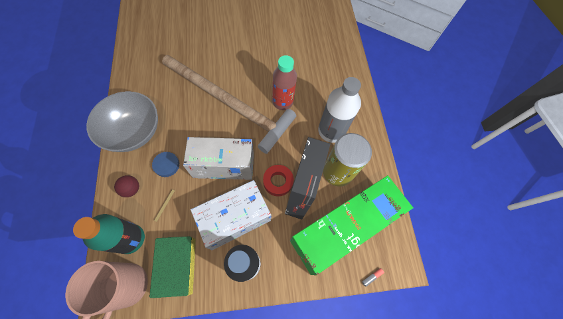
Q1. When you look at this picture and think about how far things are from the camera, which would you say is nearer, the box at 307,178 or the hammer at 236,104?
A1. The box

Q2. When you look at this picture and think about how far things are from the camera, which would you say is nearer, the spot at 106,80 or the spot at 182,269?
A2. The spot at 182,269

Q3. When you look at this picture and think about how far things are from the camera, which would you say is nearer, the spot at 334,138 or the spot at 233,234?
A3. The spot at 233,234

